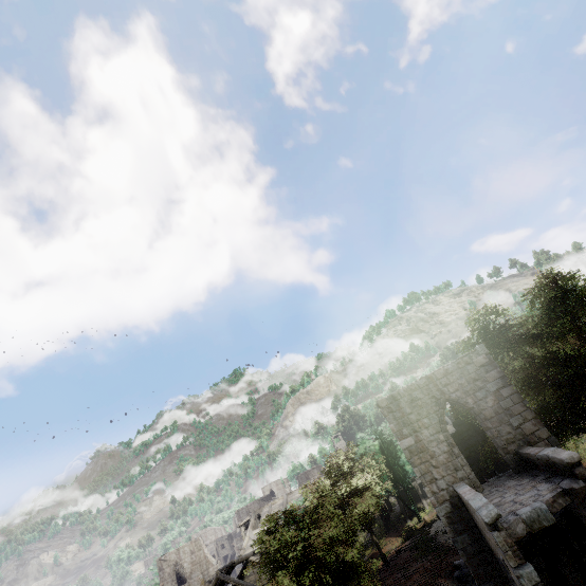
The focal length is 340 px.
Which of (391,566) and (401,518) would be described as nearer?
(391,566)

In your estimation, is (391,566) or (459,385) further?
(391,566)

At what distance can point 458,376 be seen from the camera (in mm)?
16528

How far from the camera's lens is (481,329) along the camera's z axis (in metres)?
18.4

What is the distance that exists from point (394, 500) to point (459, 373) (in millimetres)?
48661

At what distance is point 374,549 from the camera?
33.4 metres

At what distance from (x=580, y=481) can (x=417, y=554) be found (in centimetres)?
1796

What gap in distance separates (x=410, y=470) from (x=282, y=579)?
24.1 metres

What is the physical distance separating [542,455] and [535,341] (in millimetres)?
5169

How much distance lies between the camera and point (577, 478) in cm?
1034

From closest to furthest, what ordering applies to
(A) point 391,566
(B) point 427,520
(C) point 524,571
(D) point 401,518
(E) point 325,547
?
(C) point 524,571 → (E) point 325,547 → (A) point 391,566 → (B) point 427,520 → (D) point 401,518

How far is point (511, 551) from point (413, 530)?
1031 inches

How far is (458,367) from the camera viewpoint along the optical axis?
54.7 ft

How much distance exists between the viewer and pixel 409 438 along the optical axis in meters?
16.0

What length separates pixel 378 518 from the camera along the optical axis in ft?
164

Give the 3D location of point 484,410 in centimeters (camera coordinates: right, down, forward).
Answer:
(899, 556, 1564)

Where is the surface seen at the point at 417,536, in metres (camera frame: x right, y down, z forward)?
(9.94, 19.55, 26.84)

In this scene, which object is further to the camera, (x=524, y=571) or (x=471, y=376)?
(x=471, y=376)

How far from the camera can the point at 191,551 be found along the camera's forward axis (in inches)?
1850

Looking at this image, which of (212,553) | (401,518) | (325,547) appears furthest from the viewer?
(212,553)

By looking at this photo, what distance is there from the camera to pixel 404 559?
23842mm

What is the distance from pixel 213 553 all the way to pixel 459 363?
7462 cm

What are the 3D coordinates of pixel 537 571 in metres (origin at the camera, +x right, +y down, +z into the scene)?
(9.61, 10.97, 13.08)
